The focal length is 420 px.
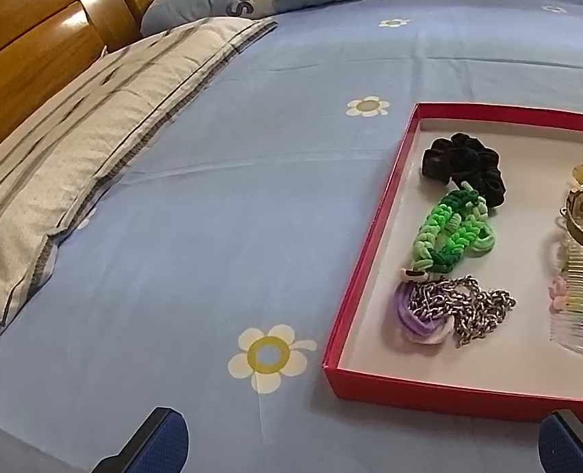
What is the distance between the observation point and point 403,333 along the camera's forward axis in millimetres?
218

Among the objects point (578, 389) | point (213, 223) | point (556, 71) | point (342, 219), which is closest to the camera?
point (578, 389)

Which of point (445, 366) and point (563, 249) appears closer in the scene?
point (445, 366)

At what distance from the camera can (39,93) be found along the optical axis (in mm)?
736

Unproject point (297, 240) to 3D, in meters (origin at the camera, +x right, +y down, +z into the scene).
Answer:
(0.004, 0.003, 0.300)

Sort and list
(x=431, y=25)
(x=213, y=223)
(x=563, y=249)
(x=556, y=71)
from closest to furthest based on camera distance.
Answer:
(x=563, y=249) → (x=213, y=223) → (x=556, y=71) → (x=431, y=25)

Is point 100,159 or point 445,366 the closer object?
point 445,366

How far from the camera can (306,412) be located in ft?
0.646

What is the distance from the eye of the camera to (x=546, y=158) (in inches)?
11.99

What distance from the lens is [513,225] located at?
25.8cm

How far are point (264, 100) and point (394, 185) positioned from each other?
10.79 inches

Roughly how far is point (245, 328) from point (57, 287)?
0.215 m

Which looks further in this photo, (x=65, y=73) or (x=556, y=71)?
(x=65, y=73)

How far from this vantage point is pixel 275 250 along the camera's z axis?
297 millimetres

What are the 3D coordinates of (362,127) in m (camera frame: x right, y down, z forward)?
(0.066, -0.108, 0.402)

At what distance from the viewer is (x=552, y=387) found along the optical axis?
0.169m

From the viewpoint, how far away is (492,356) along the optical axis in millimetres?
192

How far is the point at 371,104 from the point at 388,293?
264mm

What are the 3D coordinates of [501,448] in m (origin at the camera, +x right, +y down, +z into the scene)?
(0.092, 0.094, 0.154)

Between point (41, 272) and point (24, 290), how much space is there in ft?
0.084

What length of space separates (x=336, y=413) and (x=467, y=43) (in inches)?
21.06

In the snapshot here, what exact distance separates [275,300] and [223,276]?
4.9cm

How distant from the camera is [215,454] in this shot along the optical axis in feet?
0.631
